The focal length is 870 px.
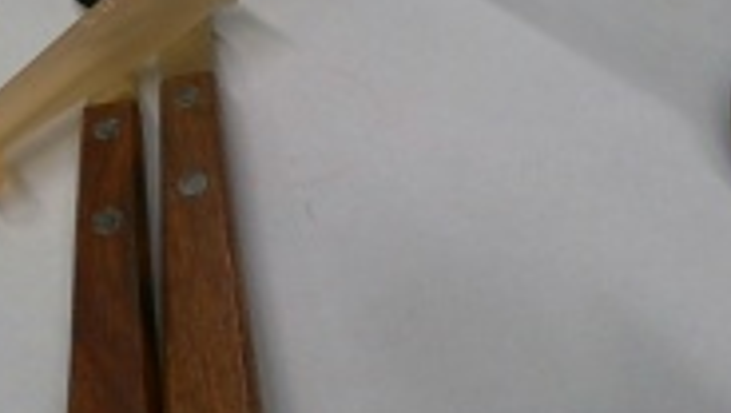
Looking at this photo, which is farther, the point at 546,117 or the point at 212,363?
the point at 546,117

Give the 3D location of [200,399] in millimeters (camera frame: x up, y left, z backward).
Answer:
(-31, 27, -136)

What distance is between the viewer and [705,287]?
16.2 centimetres

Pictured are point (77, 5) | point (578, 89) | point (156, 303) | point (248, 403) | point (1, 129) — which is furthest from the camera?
point (77, 5)

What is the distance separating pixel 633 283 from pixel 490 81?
2.40 inches

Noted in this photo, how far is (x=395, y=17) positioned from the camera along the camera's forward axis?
0.22m

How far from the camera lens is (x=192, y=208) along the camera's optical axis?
0.536 feet

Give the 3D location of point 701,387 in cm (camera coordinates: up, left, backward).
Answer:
(-3.0, -5.5, -14.9)

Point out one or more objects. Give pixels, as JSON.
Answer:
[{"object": "clear plastic spoon", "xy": [29, 109]}]

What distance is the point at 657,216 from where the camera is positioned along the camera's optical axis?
0.571 ft

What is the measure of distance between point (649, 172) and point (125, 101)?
111 millimetres

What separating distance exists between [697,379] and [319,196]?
0.08m

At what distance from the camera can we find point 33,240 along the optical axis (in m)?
0.17

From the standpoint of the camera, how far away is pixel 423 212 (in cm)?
17.6

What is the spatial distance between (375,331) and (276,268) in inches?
0.95

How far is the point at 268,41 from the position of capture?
21.4 cm

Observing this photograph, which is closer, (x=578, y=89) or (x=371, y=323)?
(x=371, y=323)

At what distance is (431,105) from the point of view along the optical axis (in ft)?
0.65
